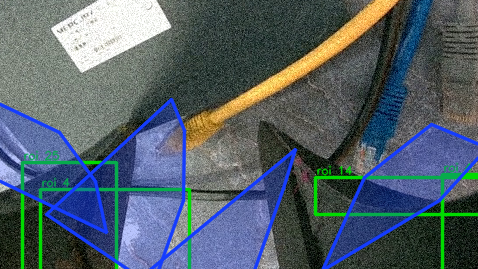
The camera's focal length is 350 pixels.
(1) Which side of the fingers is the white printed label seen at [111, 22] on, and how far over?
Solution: left: 1.3 in
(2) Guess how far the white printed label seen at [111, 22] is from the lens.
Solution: approximately 5.2 in
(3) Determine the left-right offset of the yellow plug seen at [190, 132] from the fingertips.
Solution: left: 0.1 in
